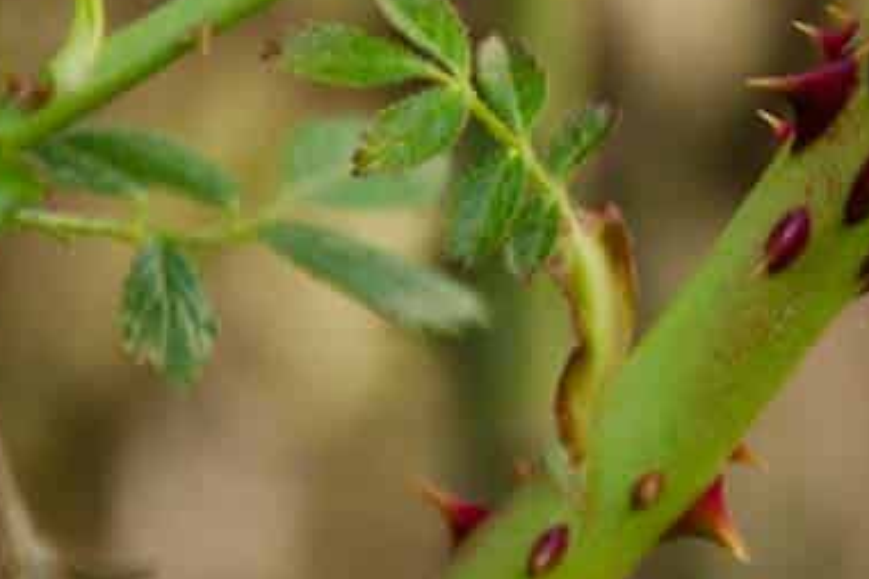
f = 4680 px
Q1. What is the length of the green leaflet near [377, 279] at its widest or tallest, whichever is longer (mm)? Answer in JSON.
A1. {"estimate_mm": 16}

